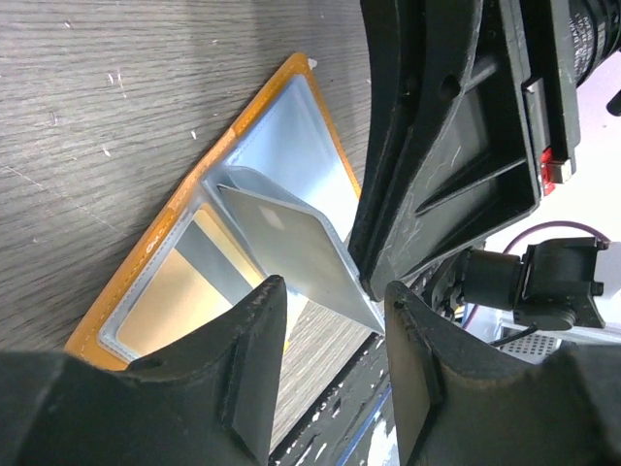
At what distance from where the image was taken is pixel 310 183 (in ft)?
0.725

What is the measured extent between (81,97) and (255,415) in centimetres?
10.2

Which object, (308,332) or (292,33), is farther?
(308,332)

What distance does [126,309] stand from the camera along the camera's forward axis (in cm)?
14.7

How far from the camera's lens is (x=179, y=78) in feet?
0.499

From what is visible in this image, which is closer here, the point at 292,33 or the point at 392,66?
the point at 392,66

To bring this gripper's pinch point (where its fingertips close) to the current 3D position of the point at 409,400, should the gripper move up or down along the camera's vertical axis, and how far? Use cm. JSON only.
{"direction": "down", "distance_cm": 1.8}

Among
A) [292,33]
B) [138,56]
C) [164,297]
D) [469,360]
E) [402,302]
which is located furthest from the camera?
[292,33]

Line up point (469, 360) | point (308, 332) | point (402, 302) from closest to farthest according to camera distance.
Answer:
point (469, 360)
point (402, 302)
point (308, 332)

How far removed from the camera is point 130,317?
0.149 meters

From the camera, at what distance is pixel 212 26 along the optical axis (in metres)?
0.160

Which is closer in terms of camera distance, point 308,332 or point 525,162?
point 525,162

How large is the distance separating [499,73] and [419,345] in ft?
0.362

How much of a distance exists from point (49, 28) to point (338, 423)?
26.8 centimetres

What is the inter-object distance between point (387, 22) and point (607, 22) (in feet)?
0.325

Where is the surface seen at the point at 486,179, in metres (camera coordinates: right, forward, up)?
(0.069, 0.159, 0.021)

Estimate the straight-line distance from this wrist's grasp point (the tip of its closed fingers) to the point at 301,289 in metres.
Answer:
0.046

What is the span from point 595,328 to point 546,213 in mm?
356

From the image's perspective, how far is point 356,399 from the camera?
0.306 m

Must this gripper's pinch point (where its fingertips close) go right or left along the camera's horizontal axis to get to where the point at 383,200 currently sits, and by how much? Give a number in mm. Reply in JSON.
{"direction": "right", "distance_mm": 20}

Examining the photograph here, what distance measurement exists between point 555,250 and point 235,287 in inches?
13.65

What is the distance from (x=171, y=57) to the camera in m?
0.148

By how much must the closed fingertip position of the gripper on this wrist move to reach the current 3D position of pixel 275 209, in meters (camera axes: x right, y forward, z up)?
(-0.021, 0.003, 0.027)

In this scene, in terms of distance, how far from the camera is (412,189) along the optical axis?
15.1cm

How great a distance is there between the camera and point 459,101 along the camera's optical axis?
0.456 ft

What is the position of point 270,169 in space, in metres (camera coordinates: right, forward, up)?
(-0.018, 0.195, 0.029)

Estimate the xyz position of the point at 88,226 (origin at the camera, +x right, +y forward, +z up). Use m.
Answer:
(-0.068, 0.133, 0.002)
